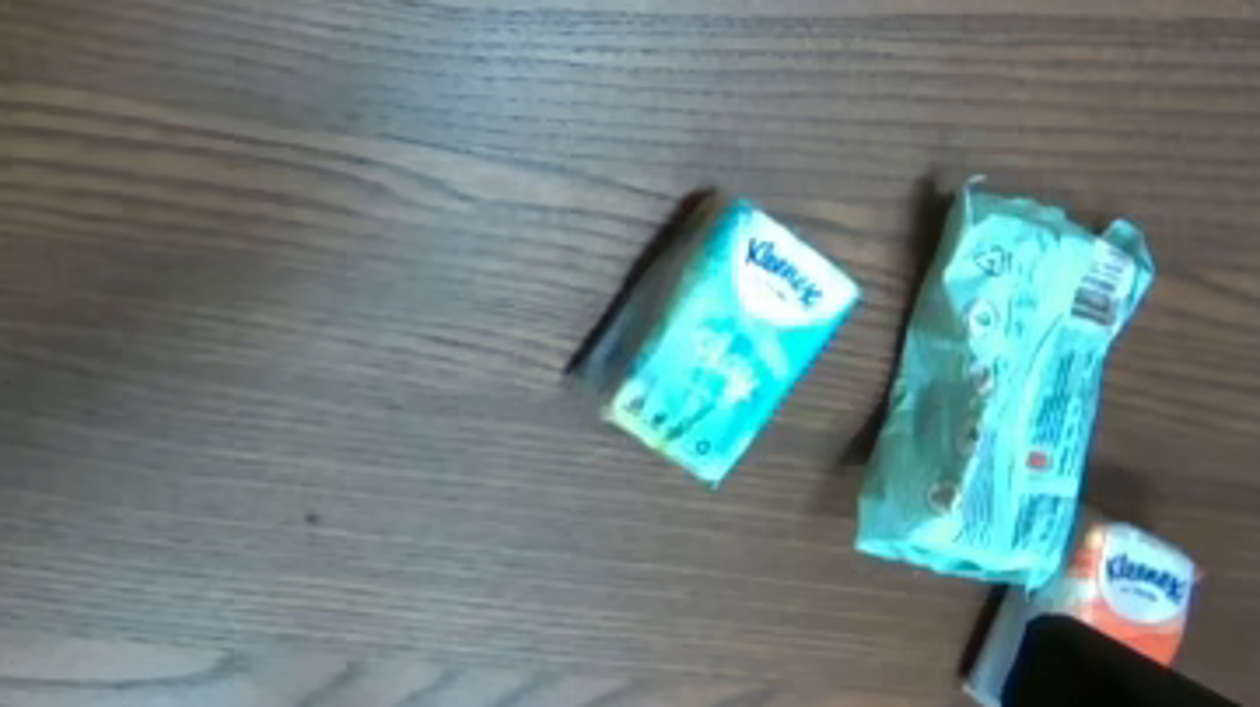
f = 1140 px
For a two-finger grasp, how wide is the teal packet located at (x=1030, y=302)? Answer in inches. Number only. 2.4
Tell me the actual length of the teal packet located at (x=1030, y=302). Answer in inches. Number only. 4.5
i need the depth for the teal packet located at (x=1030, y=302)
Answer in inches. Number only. 13.6
